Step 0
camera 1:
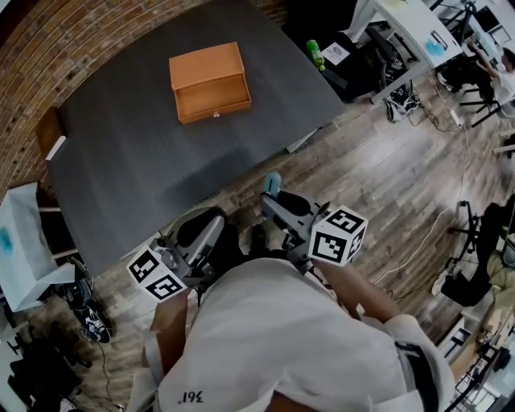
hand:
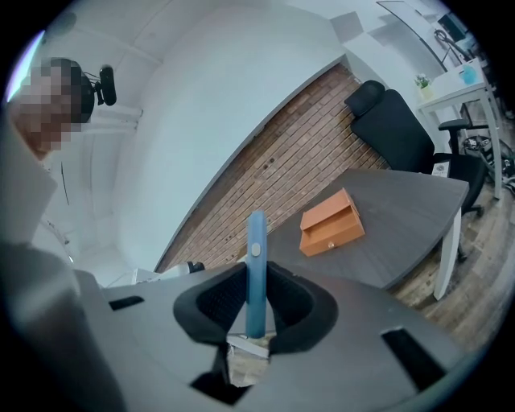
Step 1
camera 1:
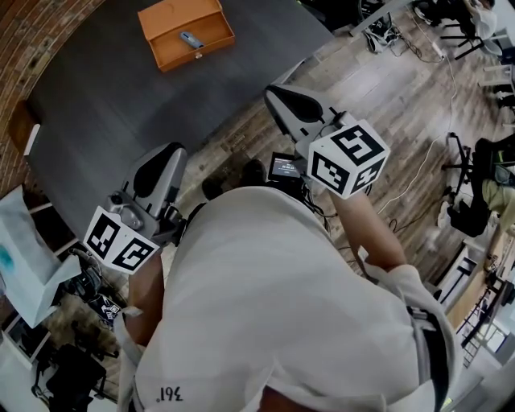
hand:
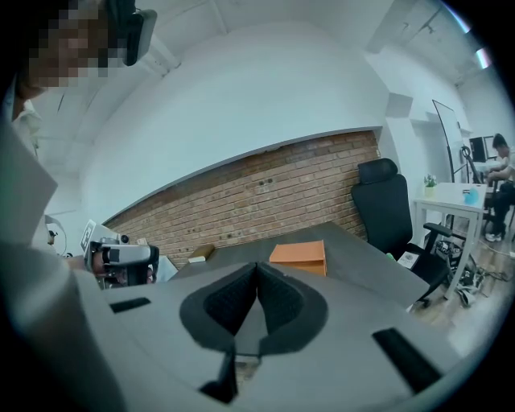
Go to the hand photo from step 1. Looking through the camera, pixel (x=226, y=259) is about 0.79 m away.
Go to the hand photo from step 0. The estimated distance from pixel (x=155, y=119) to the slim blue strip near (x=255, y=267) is 1.61 m.
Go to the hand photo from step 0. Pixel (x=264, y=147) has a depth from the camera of 0.89 m.
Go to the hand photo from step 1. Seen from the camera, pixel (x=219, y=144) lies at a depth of 0.80 m.
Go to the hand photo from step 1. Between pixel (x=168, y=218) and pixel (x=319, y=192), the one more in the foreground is pixel (x=319, y=192).
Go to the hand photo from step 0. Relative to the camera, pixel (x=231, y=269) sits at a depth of 0.09 m.
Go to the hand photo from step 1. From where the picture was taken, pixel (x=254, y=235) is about 0.99 m away.
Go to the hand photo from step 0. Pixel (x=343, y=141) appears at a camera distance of 0.73 m.
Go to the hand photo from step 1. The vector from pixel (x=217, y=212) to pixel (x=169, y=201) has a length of 0.55 m.
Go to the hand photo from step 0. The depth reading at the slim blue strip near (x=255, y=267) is 0.10 m.
